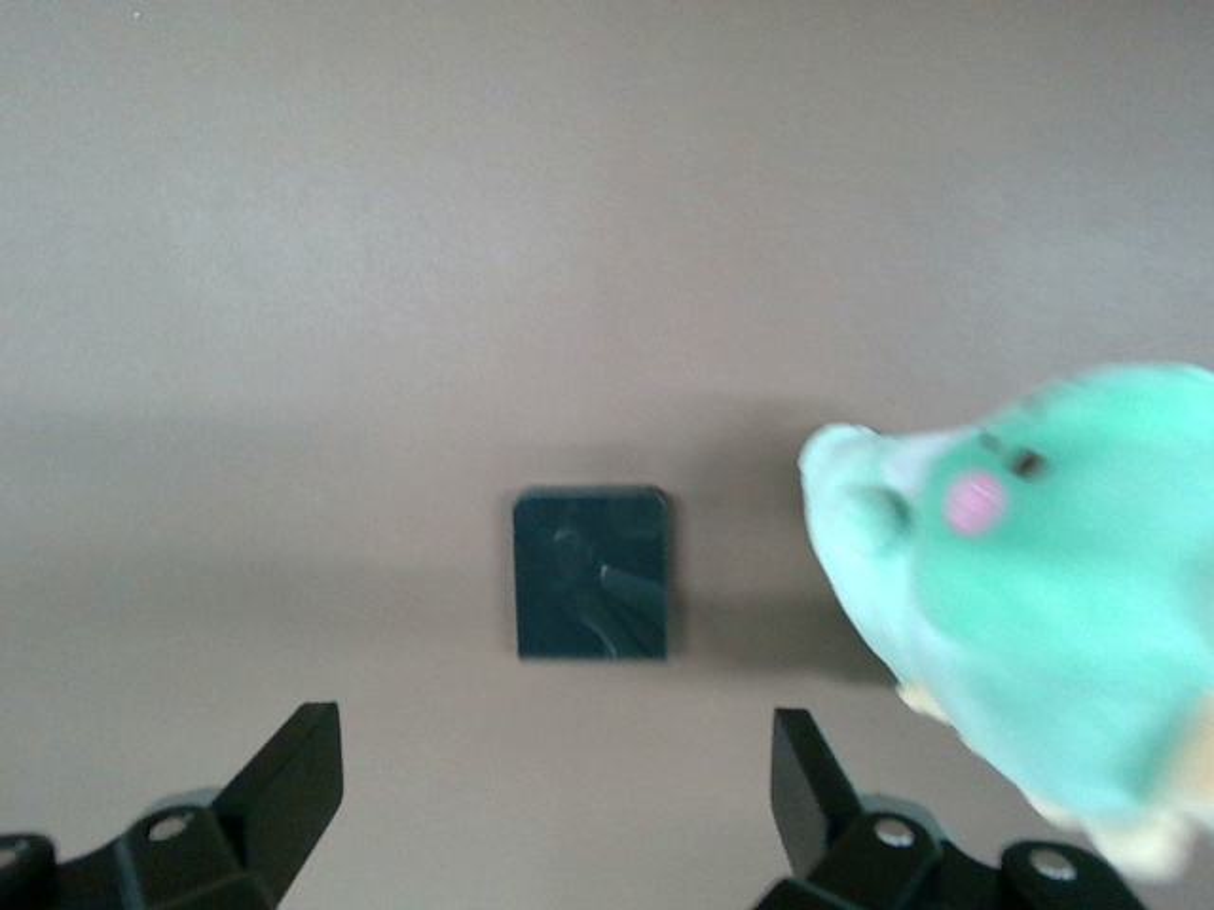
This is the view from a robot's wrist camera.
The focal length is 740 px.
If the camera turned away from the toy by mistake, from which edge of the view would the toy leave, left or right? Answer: Right.
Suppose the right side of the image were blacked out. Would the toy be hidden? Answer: Yes.
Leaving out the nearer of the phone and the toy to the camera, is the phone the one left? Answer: Yes.
